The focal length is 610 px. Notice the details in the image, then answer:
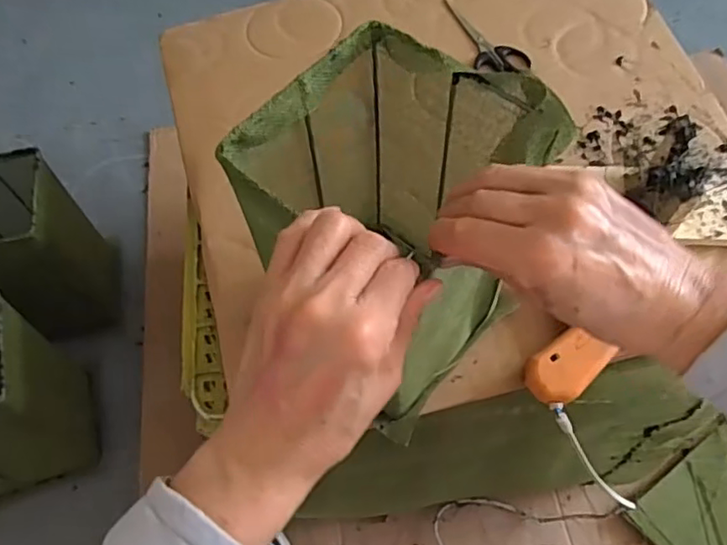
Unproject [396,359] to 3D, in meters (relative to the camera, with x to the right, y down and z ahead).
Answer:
(0.015, 0.040, 0.283)

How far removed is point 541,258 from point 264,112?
185 millimetres

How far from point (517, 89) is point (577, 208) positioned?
0.382 feet

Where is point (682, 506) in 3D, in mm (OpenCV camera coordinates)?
(395, 290, 758)

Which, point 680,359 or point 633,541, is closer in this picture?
point 680,359

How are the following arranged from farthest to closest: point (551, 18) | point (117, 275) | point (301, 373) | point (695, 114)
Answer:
point (117, 275), point (551, 18), point (695, 114), point (301, 373)

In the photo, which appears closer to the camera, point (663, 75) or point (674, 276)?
point (674, 276)

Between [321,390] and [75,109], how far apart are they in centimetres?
112.6

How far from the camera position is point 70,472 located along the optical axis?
817 mm

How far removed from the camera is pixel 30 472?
78.4cm

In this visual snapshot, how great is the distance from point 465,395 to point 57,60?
45.23 inches

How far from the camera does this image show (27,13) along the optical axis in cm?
130.1

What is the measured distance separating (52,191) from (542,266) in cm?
73.0

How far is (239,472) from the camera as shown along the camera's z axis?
0.27 metres

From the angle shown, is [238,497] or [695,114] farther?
[695,114]

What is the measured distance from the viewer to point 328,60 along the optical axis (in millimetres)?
374

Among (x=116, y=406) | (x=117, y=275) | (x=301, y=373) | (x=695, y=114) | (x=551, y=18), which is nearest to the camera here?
(x=301, y=373)

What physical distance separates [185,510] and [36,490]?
66.2 cm

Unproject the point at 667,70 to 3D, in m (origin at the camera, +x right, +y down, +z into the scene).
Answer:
(0.338, -0.224, 0.679)

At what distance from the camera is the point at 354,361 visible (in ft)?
0.81

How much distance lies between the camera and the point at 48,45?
1.27 metres

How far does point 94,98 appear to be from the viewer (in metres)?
1.19

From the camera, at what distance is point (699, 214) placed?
578mm
